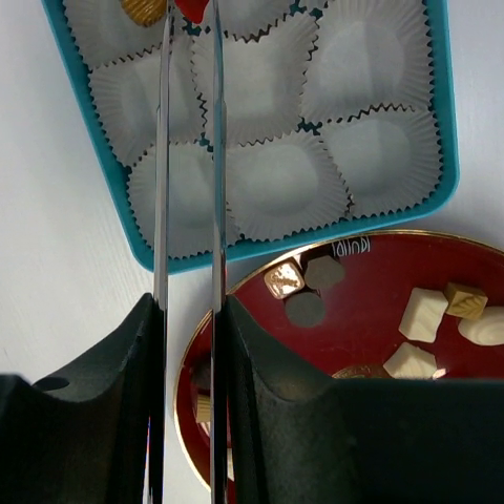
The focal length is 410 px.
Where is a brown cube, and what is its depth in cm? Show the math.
Position in the image: (466, 299)
Edges: (460, 317), (468, 287)
Size in the image = √((468 − 460)² + (317 − 287)²) = 31 px
True size ≈ 2.1 cm
Distance from the camera = focal length × true size ÷ size in the image = 410 × 2.1 ÷ 31 = 27.8 cm
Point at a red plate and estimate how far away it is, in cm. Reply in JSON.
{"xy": [384, 263], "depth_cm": 28.3}
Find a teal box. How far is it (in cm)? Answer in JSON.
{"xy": [245, 249], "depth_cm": 24.5}
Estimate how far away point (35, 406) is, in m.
0.03
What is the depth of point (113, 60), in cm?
23.8
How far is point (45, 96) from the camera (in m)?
0.27
